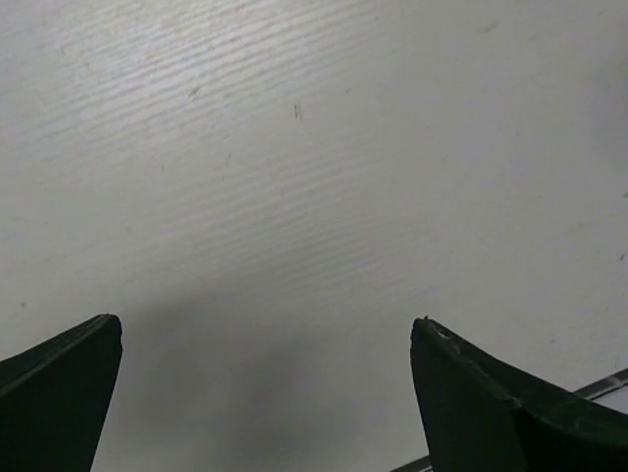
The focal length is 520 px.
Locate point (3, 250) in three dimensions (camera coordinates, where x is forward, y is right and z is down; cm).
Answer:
(23.2, -14.4, 0.7)

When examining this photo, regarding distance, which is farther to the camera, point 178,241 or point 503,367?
point 178,241

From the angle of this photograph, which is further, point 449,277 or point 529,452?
point 449,277

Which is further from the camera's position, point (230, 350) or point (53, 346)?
point (230, 350)

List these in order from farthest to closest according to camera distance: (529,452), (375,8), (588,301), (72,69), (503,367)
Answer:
(588,301)
(375,8)
(72,69)
(503,367)
(529,452)

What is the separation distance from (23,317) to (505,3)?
27.8 cm

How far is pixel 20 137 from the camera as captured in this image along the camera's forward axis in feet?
0.747

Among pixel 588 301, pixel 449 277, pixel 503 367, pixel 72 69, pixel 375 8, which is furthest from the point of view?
pixel 588 301

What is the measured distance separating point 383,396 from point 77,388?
198 mm

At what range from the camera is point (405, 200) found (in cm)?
26.9

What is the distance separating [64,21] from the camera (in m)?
0.226

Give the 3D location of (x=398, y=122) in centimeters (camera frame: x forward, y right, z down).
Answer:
(26.3, 4.1, -5.5)

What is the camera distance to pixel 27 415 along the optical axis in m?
0.092

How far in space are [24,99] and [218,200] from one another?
0.096 m

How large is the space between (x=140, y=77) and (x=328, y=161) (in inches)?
3.75

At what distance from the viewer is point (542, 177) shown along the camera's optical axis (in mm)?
283

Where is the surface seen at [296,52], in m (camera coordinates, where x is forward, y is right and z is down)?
(0.248, -0.008, -0.085)

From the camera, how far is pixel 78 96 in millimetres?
231

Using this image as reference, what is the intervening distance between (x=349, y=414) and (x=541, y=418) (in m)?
0.214

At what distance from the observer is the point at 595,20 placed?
277 mm

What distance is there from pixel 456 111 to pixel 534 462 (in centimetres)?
21.8

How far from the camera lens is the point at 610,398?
1.013 feet

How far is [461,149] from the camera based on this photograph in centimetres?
27.2
